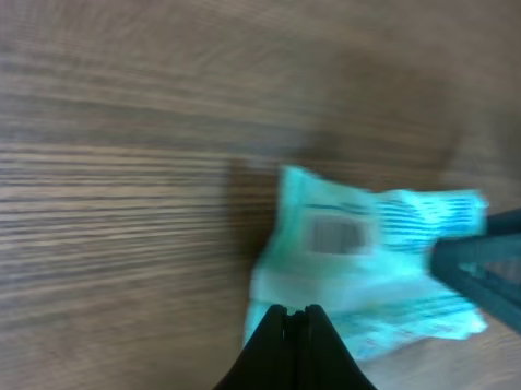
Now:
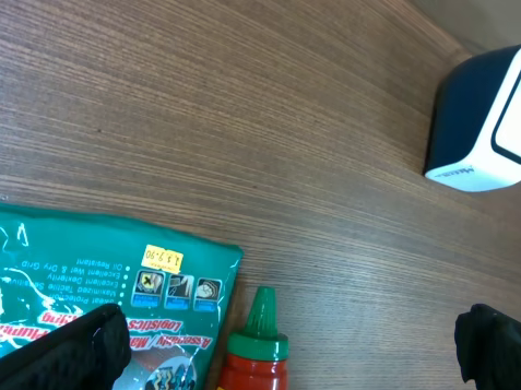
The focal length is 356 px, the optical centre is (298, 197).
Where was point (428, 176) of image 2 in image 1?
out of view
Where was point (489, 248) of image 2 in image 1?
[415, 112]
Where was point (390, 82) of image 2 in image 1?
out of view
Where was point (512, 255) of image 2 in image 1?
[467, 119]
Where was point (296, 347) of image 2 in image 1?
out of view
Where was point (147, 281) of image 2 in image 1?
out of view
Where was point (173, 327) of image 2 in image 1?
out of view
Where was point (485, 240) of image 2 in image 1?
[402, 96]
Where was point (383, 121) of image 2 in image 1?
out of view
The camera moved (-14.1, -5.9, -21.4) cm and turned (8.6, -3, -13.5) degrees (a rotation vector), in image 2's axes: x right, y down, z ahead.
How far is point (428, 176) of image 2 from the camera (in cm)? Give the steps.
In image 1: out of view, so can't triangulate
Depth: about 34.2 cm
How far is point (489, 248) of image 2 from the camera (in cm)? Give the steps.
In image 1: (415, 112)
Lens distortion: small
Corrected for the turn = (415, 112) rotated by (-8.6, 3, 13.5) degrees = (444, 197)
Shift in y = 197 - 248 = -51 px
Pixels from centre = 197 - 197 = 0 px
Depth = (focal length * move down - pixels from centre * move ahead) / shift = (356 * (-5.9) - 0 * (-21.4)) / (-51) = (-2100.4 - 0) / (-51) = -2100.4 / (-51) = 41.2 cm
